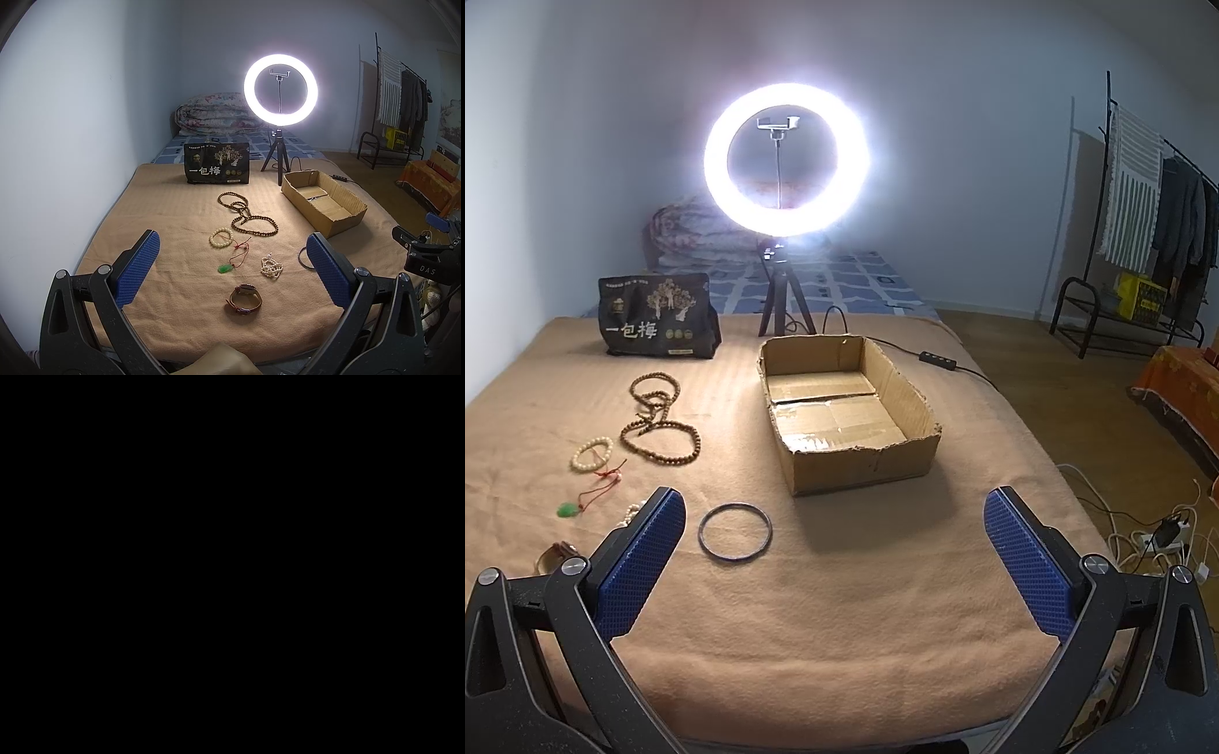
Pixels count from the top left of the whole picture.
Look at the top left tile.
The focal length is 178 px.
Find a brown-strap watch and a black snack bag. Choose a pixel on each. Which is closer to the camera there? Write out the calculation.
Brown-strap watch: at (245, 298), depth ≈ 27.8 cm
Black snack bag: at (216, 167), depth ≈ 63.4 cm
Compare the depths: 27.8 < 63.4
Answer: brown-strap watch
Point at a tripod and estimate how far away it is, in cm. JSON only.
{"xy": [280, 95], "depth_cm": 55.9}
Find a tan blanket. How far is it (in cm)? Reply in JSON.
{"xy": [172, 231], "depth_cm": 43.3}
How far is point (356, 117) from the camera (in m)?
1.813
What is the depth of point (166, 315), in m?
0.237
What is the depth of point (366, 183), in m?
1.313
